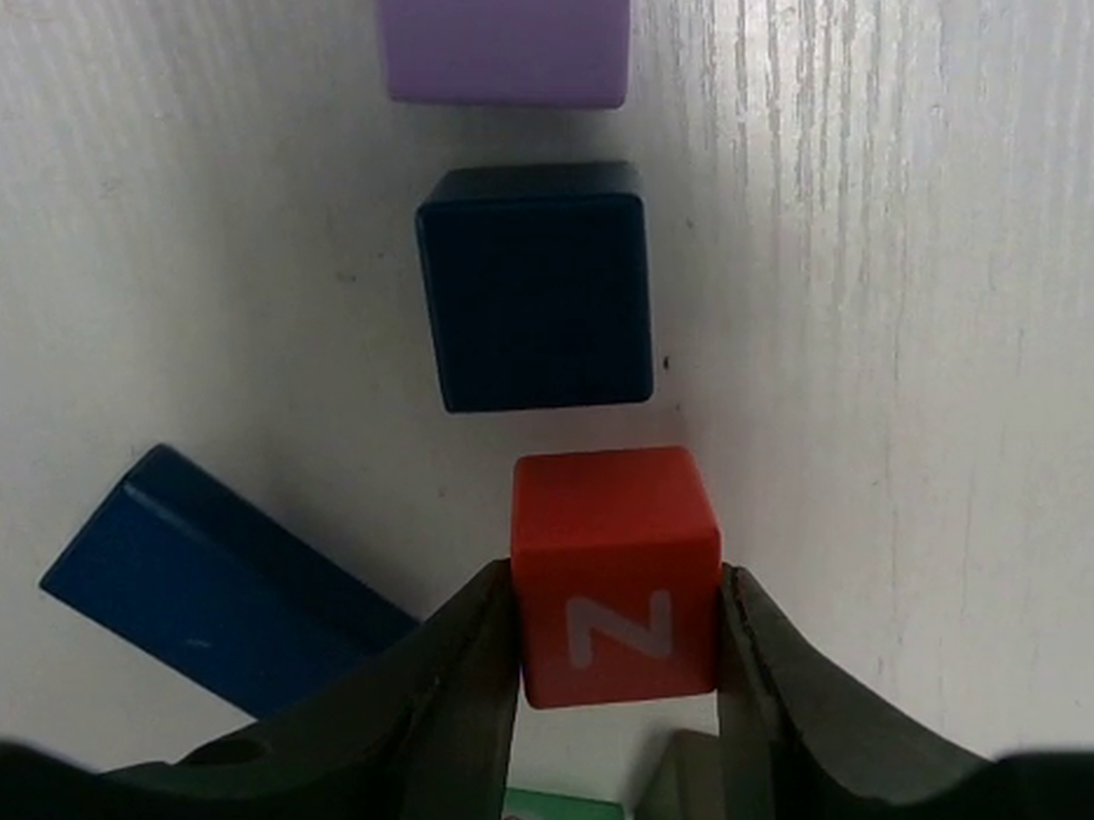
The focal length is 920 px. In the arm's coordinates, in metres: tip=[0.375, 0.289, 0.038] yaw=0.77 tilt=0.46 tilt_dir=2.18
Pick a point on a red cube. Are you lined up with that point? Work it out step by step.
Red cube: at (614, 575)
Going straight down, the gripper lands at: (622, 584)
Offset right in the image ~ -0.002 m
Offset up in the image ~ 0.011 m
Image right, in the arm's axes = (cos(yaw), sin(yaw)) = (cos(0.77), sin(0.77)) = (0.718, 0.696)
Image up, in the arm's axes = (-sin(yaw), cos(yaw)) = (-0.696, 0.718)
Move = offset right * image right + offset up * image up = -0.002 * (0.718, 0.696) + 0.011 * (-0.696, 0.718) = (-0.009, 0.007) m
Goal = tip + move = (0.375, 0.289) + (-0.009, 0.007) = (0.366, 0.296) m
Distance to move = sqrt((-0.009)**2 + 0.007**2) = 0.011 m
Lined up (within 0.02 m)? 0.011 < 0.02, so yes
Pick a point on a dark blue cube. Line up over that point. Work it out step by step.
Dark blue cube: at (537, 287)
Going straight down, the gripper lands at: (622, 584)
Offset right in the image ~ -0.011 m
Offset up in the image ~ 0.050 m
Image right, in the arm's axes = (cos(yaw), sin(yaw)) = (cos(0.77), sin(0.77)) = (0.718, 0.696)
Image up, in the arm's axes = (-sin(yaw), cos(yaw)) = (-0.696, 0.718)
Move = offset right * image right + offset up * image up = -0.011 * (0.718, 0.696) + 0.050 * (-0.696, 0.718) = (-0.043, 0.028) m
Goal = tip + move = (0.375, 0.289) + (-0.043, 0.028) = (0.332, 0.317) m
Distance to move = sqrt((-0.043)**2 + 0.028**2) = 0.051 m
Lined up before moving (within 0.02 m)? 0.051 >= 0.02, so no
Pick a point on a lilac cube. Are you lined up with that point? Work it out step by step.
Lilac cube: at (502, 1)
Going straight down, the gripper lands at: (622, 584)
Offset right in the image ~ -0.013 m
Offset up in the image ~ 0.084 m
Image right, in the arm's axes = (cos(yaw), sin(yaw)) = (cos(0.77), sin(0.77)) = (0.718, 0.696)
Image up, in the arm's axes = (-sin(yaw), cos(yaw)) = (-0.696, 0.718)
Move = offset right * image right + offset up * image up = -0.013 * (0.718, 0.696) + 0.084 * (-0.696, 0.718) = (-0.068, 0.051) m
Goal = tip + move = (0.375, 0.289) + (-0.068, 0.051) = (0.307, 0.340) m
Distance to move = sqrt((-0.068)**2 + 0.051**2) = 0.085 m
Lined up (within 0.02 m)? 0.085 >= 0.02, so no
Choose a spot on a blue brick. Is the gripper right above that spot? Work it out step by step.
Blue brick: at (216, 582)
Going straight down, the gripper lands at: (622, 584)
Offset right in the image ~ -0.070 m
Offset up in the image ~ -0.005 m
Image right, in the arm's axes = (cos(yaw), sin(yaw)) = (cos(0.77), sin(0.77)) = (0.718, 0.696)
Image up, in the arm's axes = (-sin(yaw), cos(yaw)) = (-0.696, 0.718)
Move = offset right * image right + offset up * image up = -0.070 * (0.718, 0.696) + (-0.005) * (-0.696, 0.718) = (-0.047, -0.052) m
Goal = tip + move = (0.375, 0.289) + (-0.047, -0.052) = (0.328, 0.237) m
Distance to move = sqrt((-0.047)**2 + (-0.052)**2) = 0.070 m
Lined up (within 0.02 m)? 0.070 >= 0.02, so no
